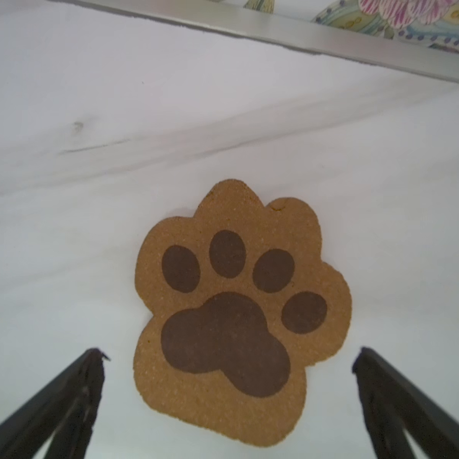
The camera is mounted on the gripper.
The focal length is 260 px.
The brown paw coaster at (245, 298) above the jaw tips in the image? Yes.
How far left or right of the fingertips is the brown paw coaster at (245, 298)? 1.1 cm right, roughly.
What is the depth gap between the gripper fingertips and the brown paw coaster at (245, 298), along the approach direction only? Estimated 4.5 cm.
